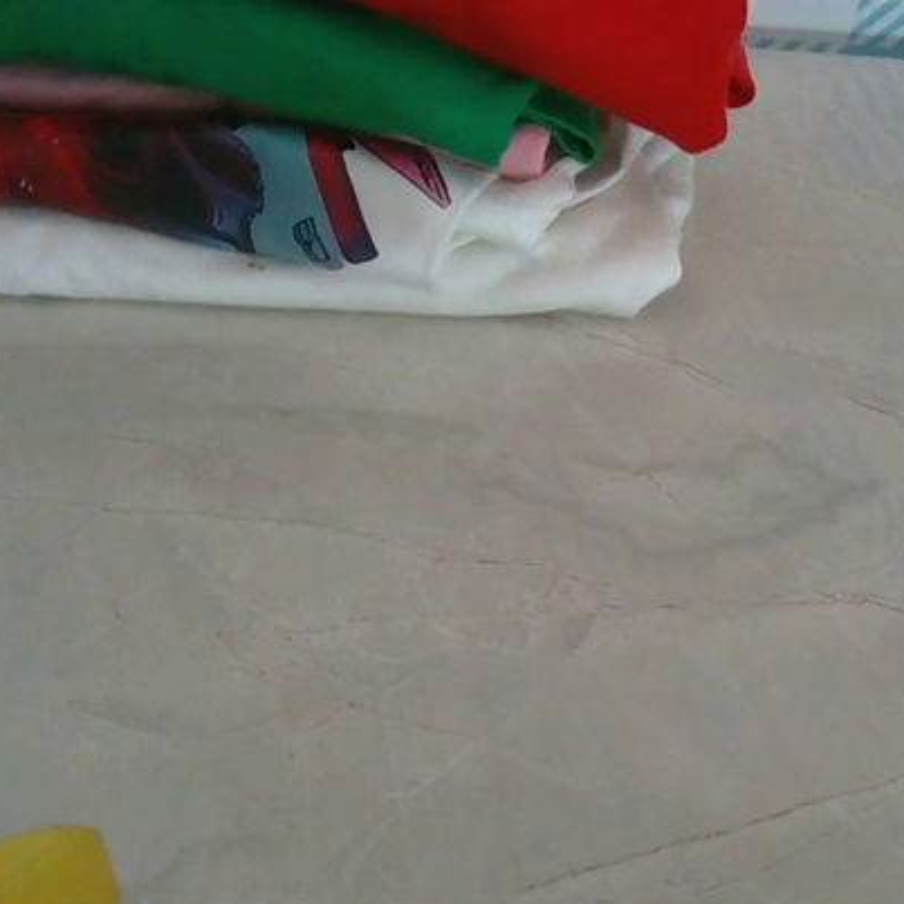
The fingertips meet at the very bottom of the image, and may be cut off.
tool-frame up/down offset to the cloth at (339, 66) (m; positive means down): -0.082
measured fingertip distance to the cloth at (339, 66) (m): 0.186
